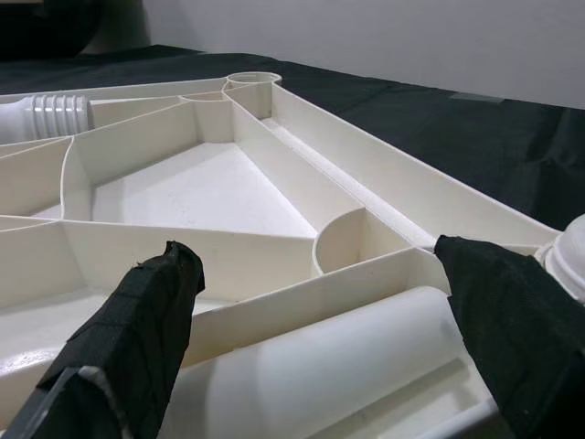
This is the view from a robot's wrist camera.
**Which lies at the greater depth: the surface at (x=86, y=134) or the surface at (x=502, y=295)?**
The surface at (x=86, y=134).

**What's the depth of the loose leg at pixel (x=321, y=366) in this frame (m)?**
0.101 m.

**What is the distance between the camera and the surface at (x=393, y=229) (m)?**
0.156 m.

